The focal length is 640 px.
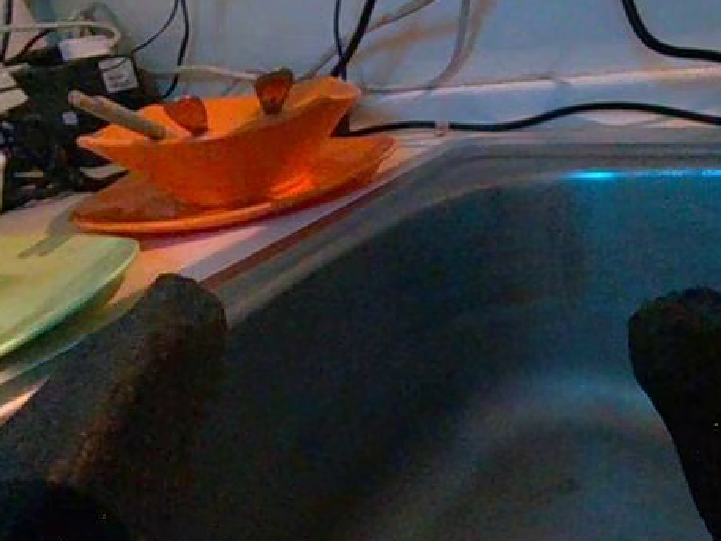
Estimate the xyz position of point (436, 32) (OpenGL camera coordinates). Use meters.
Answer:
(0.062, 0.195, -0.510)

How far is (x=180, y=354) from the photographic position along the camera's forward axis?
83 mm

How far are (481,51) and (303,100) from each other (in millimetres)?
148

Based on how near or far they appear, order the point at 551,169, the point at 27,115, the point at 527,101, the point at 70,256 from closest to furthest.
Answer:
the point at 70,256 < the point at 551,169 < the point at 527,101 < the point at 27,115

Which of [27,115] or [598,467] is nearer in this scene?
[598,467]

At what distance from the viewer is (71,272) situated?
1.061 ft

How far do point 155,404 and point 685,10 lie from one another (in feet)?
1.420

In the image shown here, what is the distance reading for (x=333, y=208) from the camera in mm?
395

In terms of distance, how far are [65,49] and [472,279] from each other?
54.1 centimetres

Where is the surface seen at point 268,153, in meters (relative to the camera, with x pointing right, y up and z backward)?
(-0.056, 0.071, -0.389)

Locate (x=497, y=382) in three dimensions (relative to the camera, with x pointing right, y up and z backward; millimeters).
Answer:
(91, -74, -416)

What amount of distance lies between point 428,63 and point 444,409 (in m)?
0.293

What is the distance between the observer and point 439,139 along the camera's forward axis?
499 millimetres

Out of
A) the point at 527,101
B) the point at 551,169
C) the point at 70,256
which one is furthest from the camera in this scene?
the point at 527,101

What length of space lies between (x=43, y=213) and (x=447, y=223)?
32.1 cm

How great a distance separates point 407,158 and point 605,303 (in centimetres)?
17.2

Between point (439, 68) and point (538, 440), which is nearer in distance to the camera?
point (538, 440)

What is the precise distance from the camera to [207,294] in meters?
0.097

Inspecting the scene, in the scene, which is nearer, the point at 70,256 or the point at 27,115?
the point at 70,256

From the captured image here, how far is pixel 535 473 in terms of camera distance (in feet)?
1.287

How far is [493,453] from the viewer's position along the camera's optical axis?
1.316 ft

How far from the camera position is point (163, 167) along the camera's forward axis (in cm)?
38.3

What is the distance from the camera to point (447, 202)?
38.3 cm
